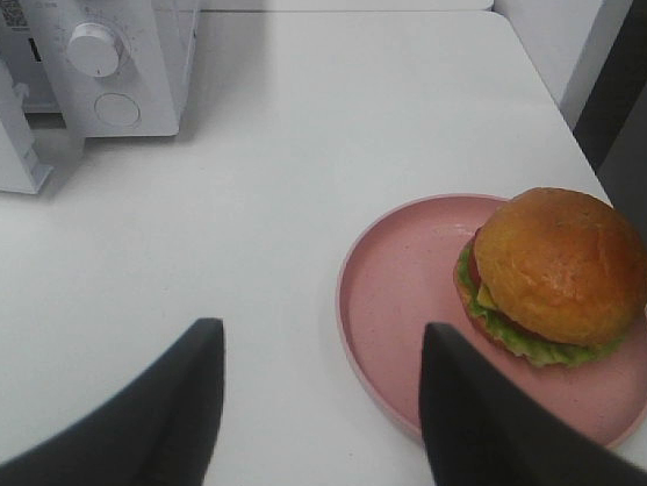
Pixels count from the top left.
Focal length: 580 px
How much farther than pixel column 539, row 481 is pixel column 263, row 68 from the camera? (Unit: cm) Round it. Format: JSON
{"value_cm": 53}
What distance is there between the pink plate at column 408, row 313 and the burger at column 560, row 267? (Unit: cm) Round it. Format: JSON
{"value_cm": 11}
Determine the distance from pixel column 169, row 379 to pixel column 244, row 176. (Unit: cm) Round it. Format: JSON
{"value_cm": 41}
Depth check: is the burger at column 560, row 267 in front of the pink plate at column 408, row 313 from the camera's point of view? Format: JSON
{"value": true}
Pixel column 50, row 9 vs pixel column 244, row 176, which is nearer the lens? Format: JSON
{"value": "pixel column 50, row 9"}
Pixel column 263, row 68 to pixel column 152, row 154, how far? (Unit: cm) Round it. Format: JSON
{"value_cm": 16}
